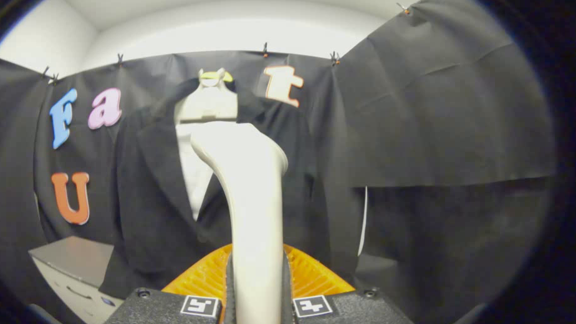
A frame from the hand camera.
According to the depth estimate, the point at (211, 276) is 8.6 centimetres from the camera.
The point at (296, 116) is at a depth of 39.4 centimetres.
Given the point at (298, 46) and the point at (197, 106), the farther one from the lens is the point at (298, 46).
